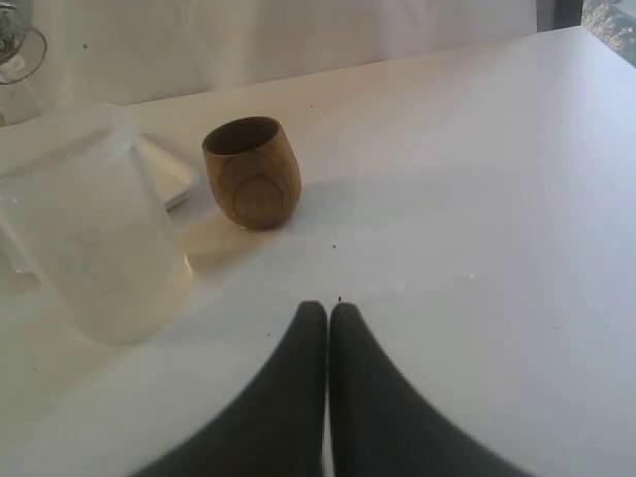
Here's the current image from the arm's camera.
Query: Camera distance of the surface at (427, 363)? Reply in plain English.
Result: Estimated at 31.7 cm.
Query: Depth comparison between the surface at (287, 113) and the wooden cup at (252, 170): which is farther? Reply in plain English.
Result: The surface at (287, 113) is the farther one.
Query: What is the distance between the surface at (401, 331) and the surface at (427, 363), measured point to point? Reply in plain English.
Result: Around 3.1 cm, point to point.
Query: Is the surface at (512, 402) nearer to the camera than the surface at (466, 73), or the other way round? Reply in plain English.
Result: Should be the surface at (512, 402).
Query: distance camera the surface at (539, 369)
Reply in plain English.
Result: I'd say 29.8 cm.
